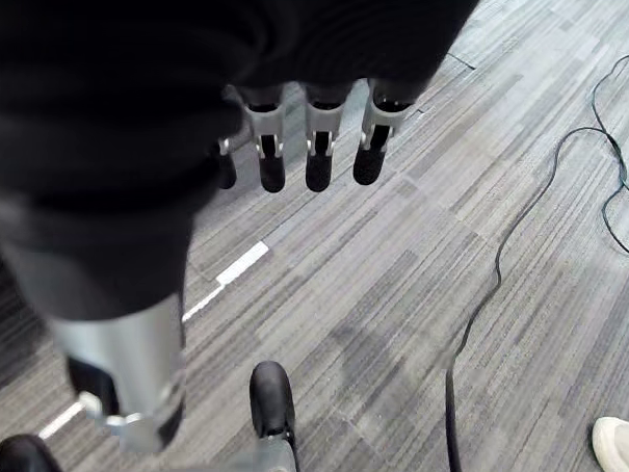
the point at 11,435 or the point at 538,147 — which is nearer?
the point at 11,435

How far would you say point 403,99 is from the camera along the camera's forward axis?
11.0 centimetres

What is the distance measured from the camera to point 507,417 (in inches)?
20.65

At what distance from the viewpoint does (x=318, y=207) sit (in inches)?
26.83

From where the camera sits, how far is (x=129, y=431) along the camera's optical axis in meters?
0.08

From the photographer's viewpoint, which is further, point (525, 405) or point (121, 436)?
point (525, 405)

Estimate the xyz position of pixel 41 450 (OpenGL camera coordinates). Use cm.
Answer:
(-40.9, -32.1, -46.2)

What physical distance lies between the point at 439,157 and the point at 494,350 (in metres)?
0.44

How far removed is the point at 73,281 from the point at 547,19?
148.5 centimetres

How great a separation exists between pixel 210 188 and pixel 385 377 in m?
0.55

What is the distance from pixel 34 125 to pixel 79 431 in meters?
0.62

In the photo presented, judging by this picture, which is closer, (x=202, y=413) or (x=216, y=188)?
(x=216, y=188)

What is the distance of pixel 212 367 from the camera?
20.85 inches

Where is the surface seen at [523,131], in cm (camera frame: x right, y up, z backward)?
(52.2, 26.0, -83.8)

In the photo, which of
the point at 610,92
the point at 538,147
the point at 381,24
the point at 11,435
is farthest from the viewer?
the point at 610,92

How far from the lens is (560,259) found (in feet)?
2.20

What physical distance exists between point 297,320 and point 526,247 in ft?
1.62

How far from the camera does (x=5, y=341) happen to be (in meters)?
0.53

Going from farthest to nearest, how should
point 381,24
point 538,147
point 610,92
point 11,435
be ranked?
point 610,92
point 538,147
point 11,435
point 381,24

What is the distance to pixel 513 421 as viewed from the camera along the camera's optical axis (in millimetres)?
522

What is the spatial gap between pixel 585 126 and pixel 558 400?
0.71 metres

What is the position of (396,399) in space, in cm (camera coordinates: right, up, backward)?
(13.6, -27.2, -52.7)

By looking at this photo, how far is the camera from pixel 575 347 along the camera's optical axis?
0.58 m
